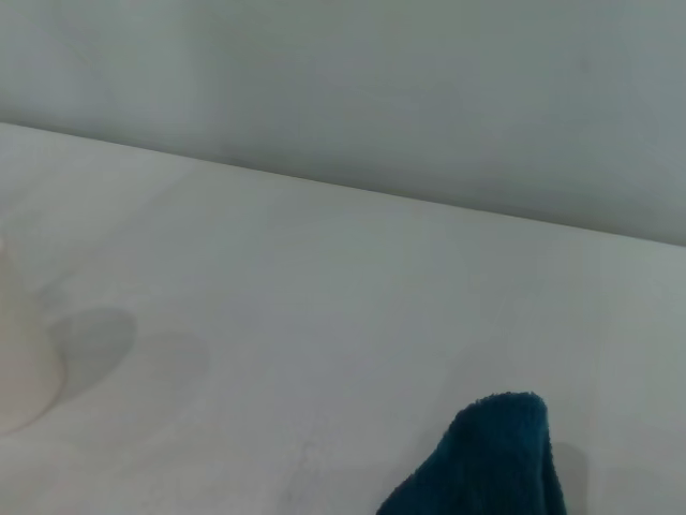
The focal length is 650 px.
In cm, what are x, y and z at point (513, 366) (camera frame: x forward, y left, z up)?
(31.8, -8.0, -5.2)

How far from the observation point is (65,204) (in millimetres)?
473

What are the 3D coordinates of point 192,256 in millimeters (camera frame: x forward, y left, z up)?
(407, 99, 1)

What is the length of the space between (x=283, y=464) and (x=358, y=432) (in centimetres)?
3.6

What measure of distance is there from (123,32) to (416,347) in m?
0.32

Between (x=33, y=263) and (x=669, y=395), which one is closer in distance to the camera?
(x=669, y=395)

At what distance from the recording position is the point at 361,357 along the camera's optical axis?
0.32m

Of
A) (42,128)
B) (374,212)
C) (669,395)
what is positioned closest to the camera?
(669,395)

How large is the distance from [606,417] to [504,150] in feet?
0.55

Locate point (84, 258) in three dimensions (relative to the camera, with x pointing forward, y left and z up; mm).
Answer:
(421, 171, 1)

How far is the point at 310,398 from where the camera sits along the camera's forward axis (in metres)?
0.31

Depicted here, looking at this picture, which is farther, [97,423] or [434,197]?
[434,197]

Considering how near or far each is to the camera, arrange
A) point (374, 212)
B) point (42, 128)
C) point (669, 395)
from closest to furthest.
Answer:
point (669, 395), point (374, 212), point (42, 128)

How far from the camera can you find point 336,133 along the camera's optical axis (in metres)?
0.44

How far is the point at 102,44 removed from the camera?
1.598ft

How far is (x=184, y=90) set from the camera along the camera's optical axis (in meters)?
0.48

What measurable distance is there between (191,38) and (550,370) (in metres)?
0.32

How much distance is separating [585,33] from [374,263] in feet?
0.54

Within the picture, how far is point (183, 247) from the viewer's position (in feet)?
1.37

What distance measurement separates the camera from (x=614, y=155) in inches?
14.33

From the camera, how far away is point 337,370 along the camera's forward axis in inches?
12.56

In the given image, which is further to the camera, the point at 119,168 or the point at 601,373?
the point at 119,168

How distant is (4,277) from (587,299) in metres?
0.28
